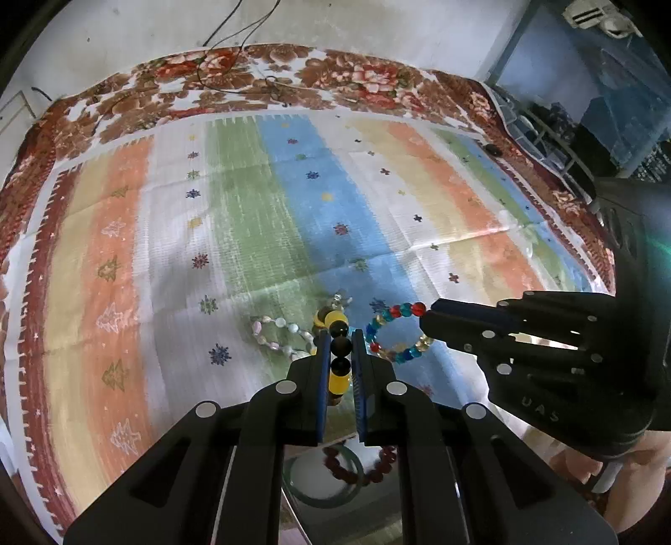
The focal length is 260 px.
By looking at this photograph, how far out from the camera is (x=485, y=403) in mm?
257

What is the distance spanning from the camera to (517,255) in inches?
17.46

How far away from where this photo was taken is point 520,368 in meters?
0.09

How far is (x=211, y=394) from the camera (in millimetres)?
207

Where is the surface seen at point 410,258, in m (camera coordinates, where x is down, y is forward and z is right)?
(-0.025, 0.352, 0.098)

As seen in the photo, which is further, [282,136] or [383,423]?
[282,136]

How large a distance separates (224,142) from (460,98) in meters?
1.00

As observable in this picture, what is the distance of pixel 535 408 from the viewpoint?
0.07 meters

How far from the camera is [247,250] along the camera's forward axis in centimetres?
29.8

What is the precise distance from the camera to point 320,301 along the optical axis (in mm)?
291

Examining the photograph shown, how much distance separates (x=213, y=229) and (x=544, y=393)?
349 millimetres

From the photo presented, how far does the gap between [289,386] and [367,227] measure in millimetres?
308

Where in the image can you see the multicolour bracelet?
(394, 330)

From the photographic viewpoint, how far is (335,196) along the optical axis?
378 mm

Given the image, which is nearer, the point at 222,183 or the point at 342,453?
the point at 342,453

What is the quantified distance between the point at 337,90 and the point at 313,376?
807mm

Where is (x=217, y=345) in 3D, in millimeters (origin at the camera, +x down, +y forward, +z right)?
(69, 234, -124)

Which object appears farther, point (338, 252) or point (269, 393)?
point (338, 252)
